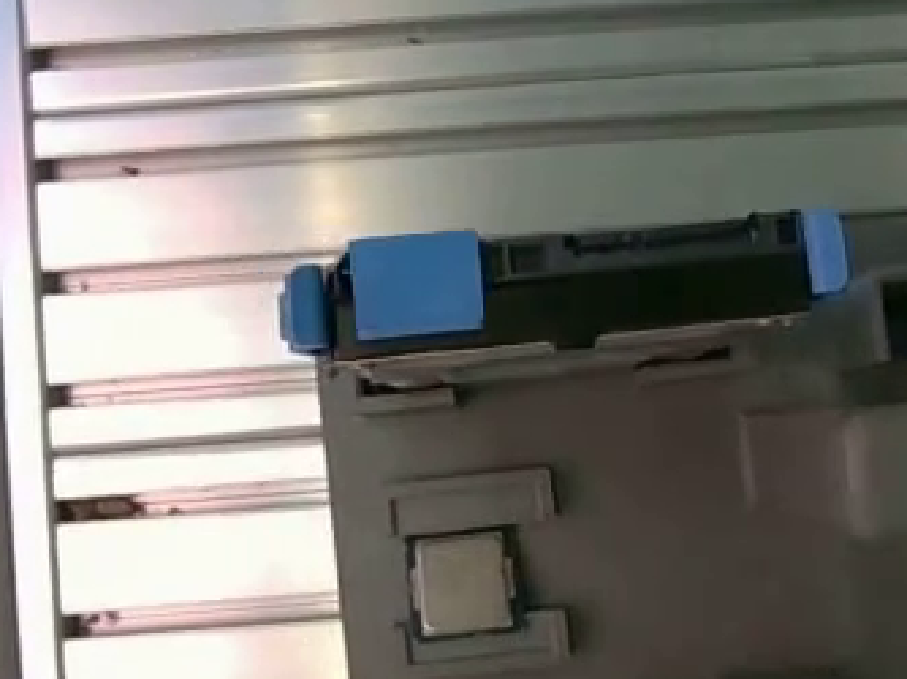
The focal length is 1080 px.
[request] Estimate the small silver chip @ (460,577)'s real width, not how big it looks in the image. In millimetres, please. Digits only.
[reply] 32
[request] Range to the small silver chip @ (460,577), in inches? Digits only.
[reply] 14.1
